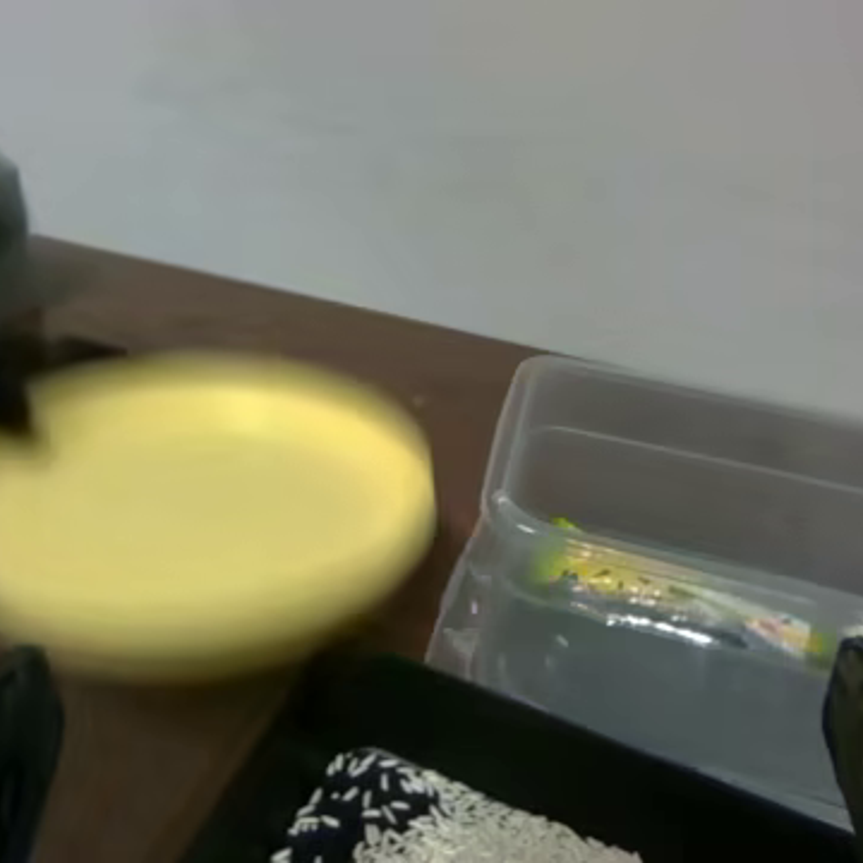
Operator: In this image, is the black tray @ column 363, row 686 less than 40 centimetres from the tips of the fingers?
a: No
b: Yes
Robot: b: Yes
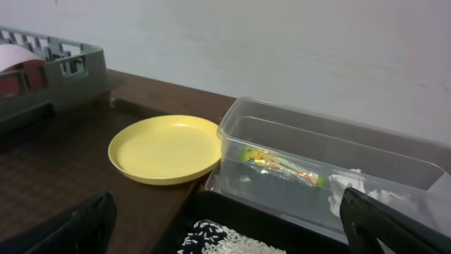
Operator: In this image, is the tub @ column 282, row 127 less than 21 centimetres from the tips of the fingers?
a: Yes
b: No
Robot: b: No
